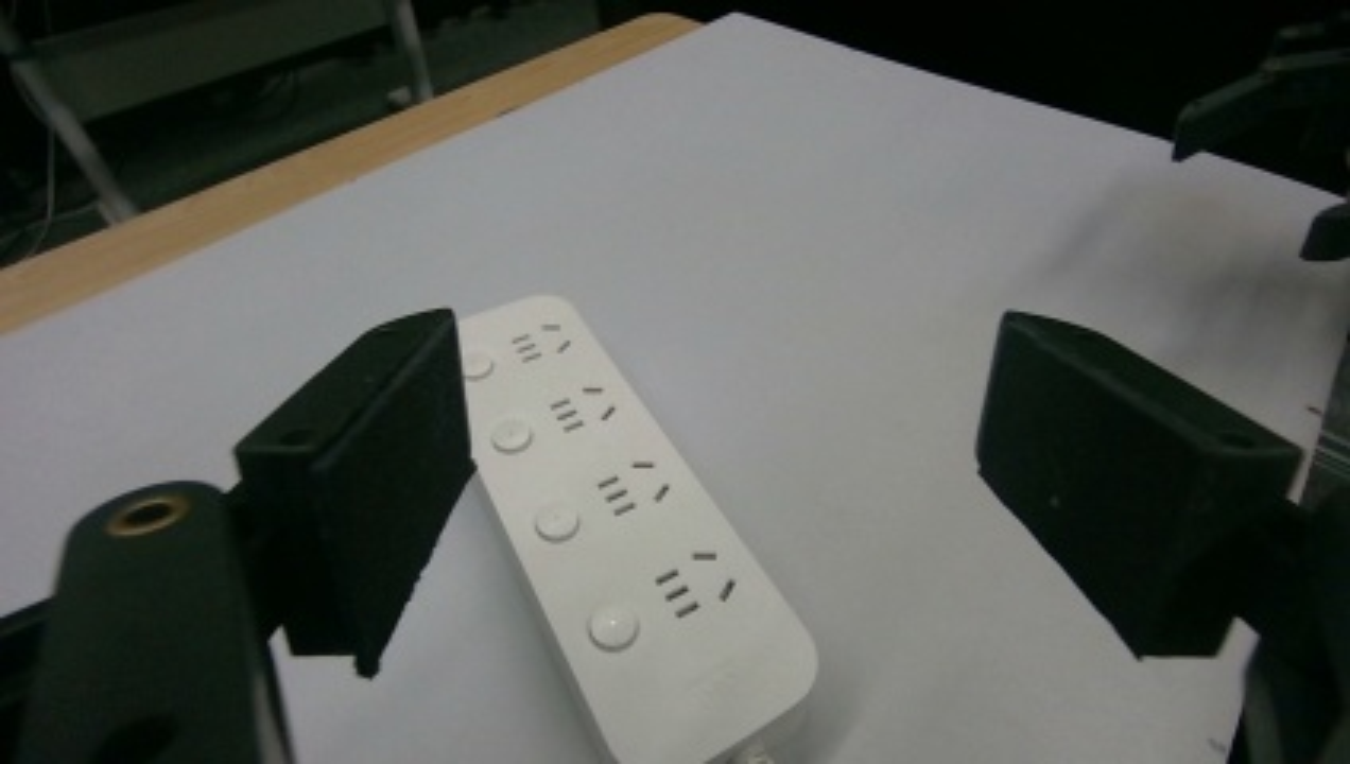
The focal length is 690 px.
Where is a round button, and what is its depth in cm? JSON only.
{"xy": [612, 622], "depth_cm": 20.7}
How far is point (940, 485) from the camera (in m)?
0.280
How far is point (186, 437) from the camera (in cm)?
29.7
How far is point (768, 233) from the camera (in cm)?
40.5
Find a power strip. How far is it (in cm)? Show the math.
Pixel: (673, 625)
Opposite edges: (522, 582), (707, 497)
Size in pixels = √((707 - 522)² + (582 - 497)²) = 204 px
Real size ≈ 6.7 cm
Distance from the camera = focal length · real size / size in pixels = 690 · 6.7 / 204 = 22.7 cm
